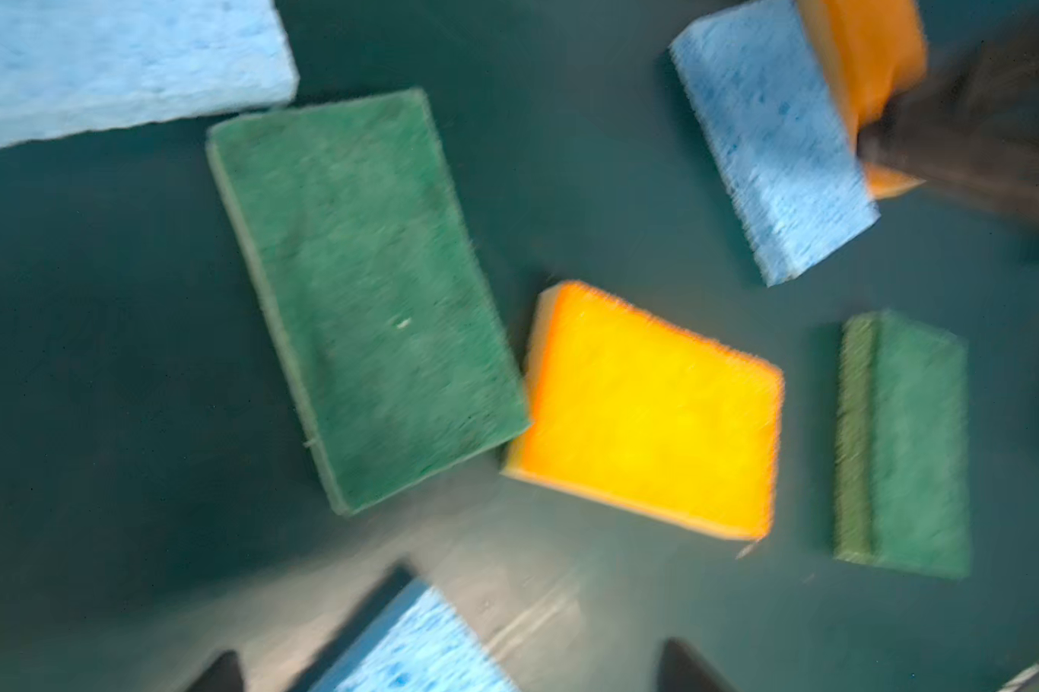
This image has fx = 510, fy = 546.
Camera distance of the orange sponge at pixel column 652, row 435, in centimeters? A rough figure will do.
19 cm, roughly.
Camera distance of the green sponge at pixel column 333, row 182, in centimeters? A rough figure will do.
16 cm, roughly.
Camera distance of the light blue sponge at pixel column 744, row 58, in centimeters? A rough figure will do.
24 cm, roughly.
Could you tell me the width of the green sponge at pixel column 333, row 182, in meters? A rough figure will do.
Around 0.07 m, I'd say.
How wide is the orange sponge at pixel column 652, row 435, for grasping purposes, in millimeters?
Close to 68 mm.
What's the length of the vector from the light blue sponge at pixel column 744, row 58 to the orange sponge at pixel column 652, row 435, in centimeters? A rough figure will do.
That's roughly 17 cm.
